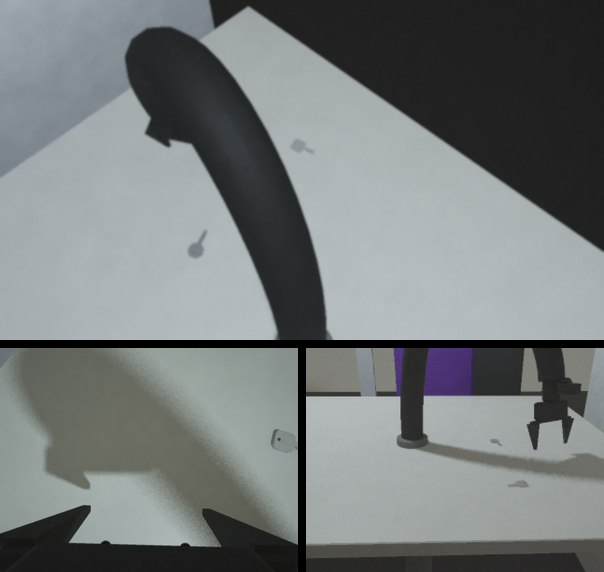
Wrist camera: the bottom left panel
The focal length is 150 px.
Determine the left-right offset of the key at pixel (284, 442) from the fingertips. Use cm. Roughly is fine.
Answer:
right by 16 cm
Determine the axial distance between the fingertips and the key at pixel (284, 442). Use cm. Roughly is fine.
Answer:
4 cm
